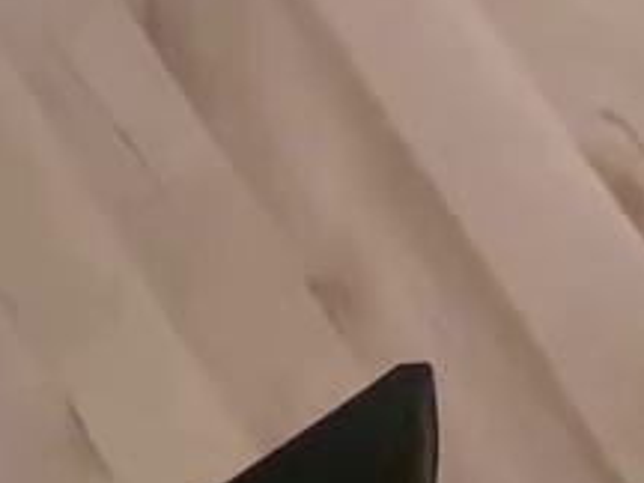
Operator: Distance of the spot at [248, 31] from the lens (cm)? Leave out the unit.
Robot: 31.5
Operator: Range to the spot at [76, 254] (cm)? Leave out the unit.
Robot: 34.4
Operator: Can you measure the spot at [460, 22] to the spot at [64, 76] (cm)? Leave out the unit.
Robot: 13.9
